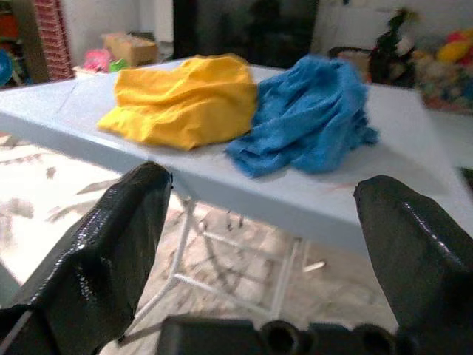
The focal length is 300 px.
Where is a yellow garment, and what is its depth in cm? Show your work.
Location: (191, 106)
Opposite edges: (100, 120), (256, 91)
Span in pixels = sqrt((256 - 100)**2 + (120 - 91)**2) = 159 px
True span ~ 22.3 cm
Depth = focal length * true span / span in pixels = 300 * 22.3 / 159 = 42.1 cm
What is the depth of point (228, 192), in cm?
30.3
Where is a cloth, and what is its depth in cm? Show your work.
Location: (309, 120)
Opposite edges: (235, 162), (364, 86)
Span in pixels = sqrt((364 - 235)**2 + (162 - 86)**2) = 150 px
True span ~ 17.5 cm
Depth = focal length * true span / span in pixels = 300 * 17.5 / 150 = 35.0 cm
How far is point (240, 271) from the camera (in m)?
1.138
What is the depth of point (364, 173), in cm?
35.8
